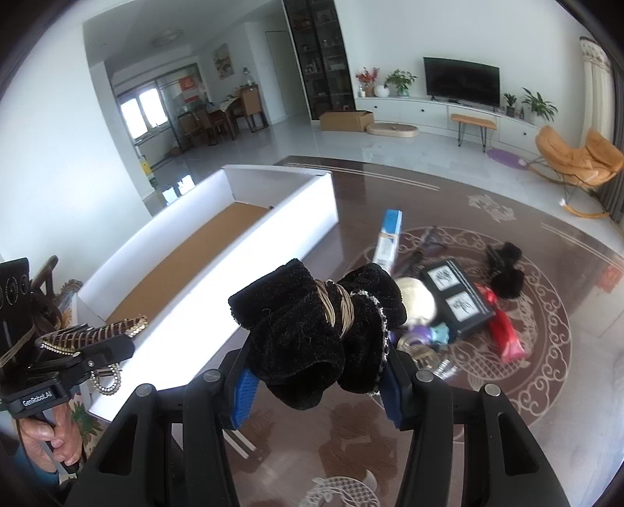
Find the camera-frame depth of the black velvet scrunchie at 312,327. The depth is 0.09 meters.
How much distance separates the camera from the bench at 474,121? 1.67 meters from the camera.
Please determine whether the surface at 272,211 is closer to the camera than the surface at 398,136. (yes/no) yes
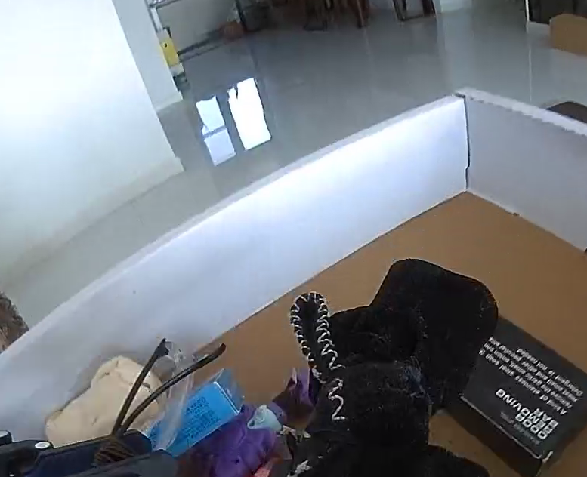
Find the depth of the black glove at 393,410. The depth is 0.09 meters.
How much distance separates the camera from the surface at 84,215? 1.93 meters from the camera.
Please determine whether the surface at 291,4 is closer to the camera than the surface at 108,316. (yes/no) no
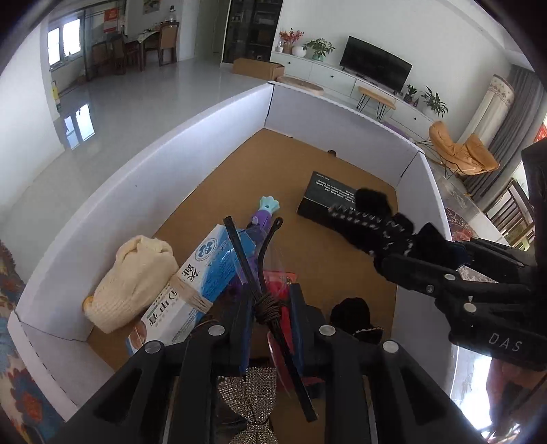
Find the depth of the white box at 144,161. The depth is 0.16 meters.
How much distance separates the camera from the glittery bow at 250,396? 0.12 meters from the camera.
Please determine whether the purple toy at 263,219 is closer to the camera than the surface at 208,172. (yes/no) yes
